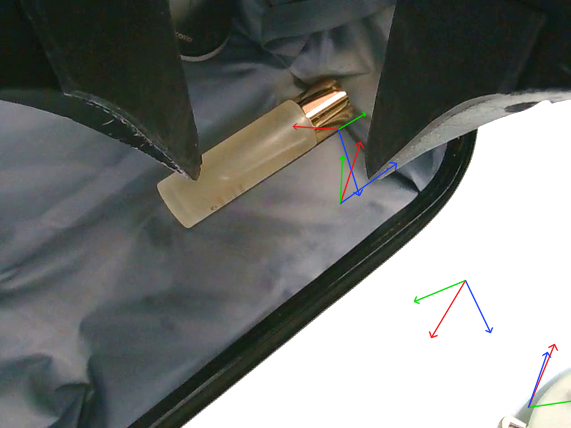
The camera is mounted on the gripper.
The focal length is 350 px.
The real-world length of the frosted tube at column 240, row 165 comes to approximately 6 in.
